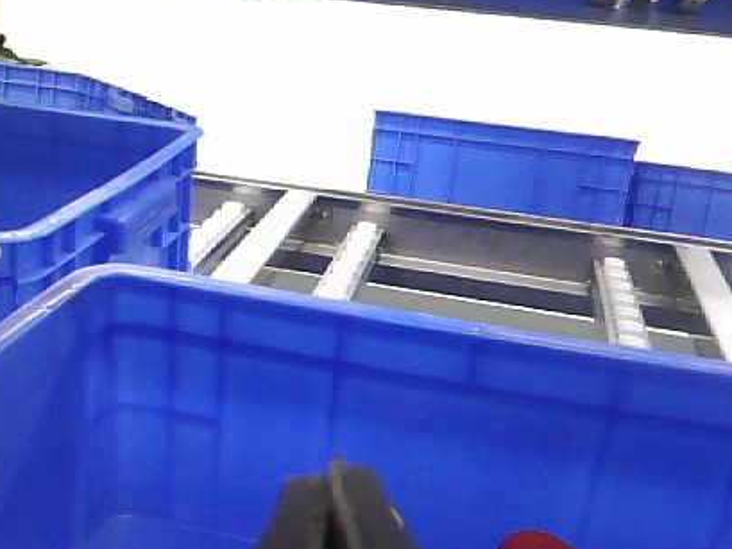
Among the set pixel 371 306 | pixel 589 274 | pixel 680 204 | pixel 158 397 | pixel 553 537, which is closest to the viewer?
pixel 553 537

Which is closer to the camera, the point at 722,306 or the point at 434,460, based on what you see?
the point at 434,460

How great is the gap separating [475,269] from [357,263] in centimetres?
20.0

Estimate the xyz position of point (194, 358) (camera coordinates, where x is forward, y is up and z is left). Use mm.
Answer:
(474, -46, 94)

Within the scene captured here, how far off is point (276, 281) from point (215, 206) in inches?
7.03

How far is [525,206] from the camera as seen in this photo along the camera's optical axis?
1508 millimetres

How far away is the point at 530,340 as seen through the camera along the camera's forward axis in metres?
0.440

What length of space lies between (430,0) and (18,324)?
183.8cm

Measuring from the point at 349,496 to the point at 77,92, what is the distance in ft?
5.335

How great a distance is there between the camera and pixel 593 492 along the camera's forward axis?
462mm

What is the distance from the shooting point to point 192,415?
19.16 inches

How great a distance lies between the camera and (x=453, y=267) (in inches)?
44.91

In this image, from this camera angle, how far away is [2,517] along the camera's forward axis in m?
0.398

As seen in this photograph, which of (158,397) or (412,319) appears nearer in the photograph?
(412,319)

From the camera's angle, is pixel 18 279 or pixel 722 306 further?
pixel 722 306

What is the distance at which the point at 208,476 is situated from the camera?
0.500 metres

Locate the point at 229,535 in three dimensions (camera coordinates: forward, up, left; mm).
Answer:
(511, -154, 80)

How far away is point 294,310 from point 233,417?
0.077 metres

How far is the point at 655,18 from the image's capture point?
6.625 ft

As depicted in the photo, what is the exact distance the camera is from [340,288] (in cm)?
93.8

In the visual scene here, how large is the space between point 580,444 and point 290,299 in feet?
0.541

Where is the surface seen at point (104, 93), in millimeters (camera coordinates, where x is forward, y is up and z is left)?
(1646, 340, 492)

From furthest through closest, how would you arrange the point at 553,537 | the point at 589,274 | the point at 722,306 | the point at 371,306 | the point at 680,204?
the point at 680,204
the point at 589,274
the point at 722,306
the point at 371,306
the point at 553,537
